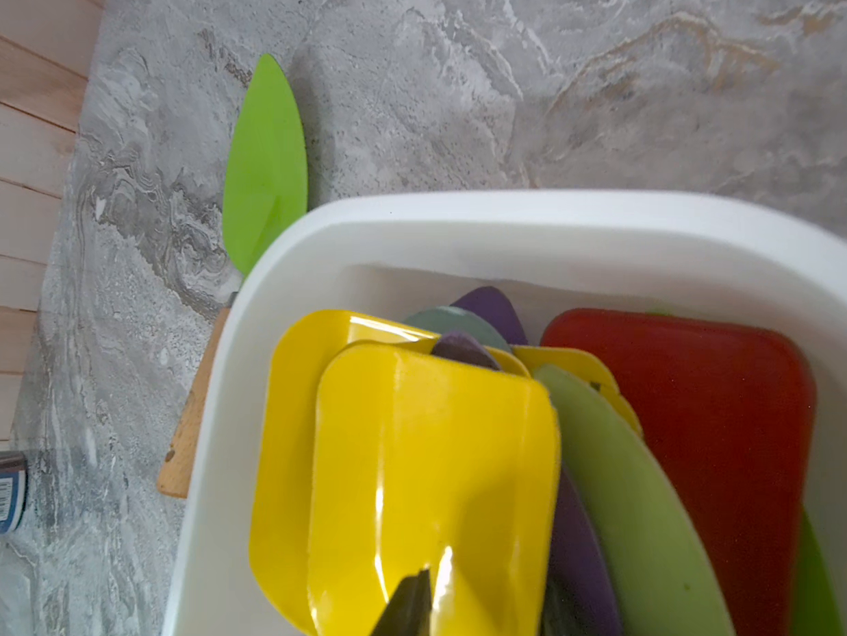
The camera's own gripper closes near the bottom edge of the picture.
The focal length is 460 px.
For the fingertips to be even with the light green blade at pixel 264,199, the arm must advance 173 millimeters.
Depth aside, aligning with the light green blade at pixel 264,199 needs a move of 114 millimeters to the left and 43 millimeters up.
